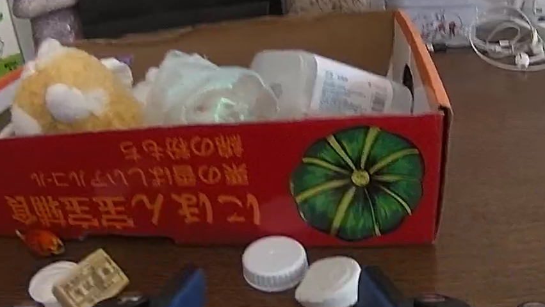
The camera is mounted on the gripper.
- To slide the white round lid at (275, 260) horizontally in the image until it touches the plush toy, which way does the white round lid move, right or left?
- Left.
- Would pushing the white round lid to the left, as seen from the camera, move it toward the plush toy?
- Yes.
